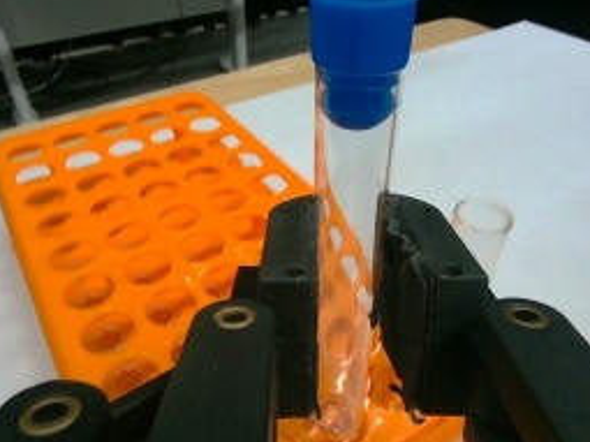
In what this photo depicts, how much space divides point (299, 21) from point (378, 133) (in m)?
2.48

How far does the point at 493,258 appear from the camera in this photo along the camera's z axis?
132 millimetres

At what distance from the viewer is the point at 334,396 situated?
94 mm

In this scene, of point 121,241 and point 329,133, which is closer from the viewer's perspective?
point 329,133

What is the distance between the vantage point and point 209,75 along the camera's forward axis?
192.0 cm

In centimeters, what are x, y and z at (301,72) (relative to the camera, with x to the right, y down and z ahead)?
(0.7, -14.6, 49.8)

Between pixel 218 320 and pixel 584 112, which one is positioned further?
pixel 584 112

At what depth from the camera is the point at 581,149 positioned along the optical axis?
359mm

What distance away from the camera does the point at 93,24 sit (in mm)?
1566

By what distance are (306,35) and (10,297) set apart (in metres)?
2.18

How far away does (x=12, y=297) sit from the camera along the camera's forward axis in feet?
0.81

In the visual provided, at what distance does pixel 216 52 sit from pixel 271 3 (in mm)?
445

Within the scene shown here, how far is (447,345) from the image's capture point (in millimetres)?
75

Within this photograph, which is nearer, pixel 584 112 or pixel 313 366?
pixel 313 366

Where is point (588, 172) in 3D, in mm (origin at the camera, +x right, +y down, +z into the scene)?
(200, -33, 336)

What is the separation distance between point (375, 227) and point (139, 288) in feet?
0.43

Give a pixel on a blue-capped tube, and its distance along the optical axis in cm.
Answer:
(357, 163), 7.3 cm

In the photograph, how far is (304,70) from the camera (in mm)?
501
